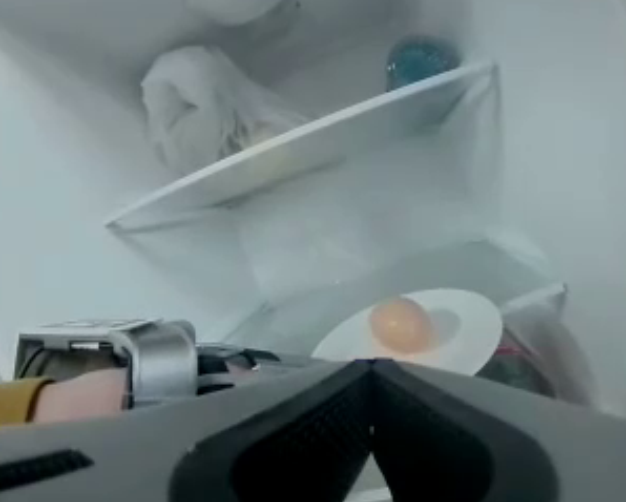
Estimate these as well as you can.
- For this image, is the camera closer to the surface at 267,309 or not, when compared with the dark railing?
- Not visible
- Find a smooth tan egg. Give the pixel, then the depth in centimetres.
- 402,324, 23 centimeters
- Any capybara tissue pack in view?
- Nope
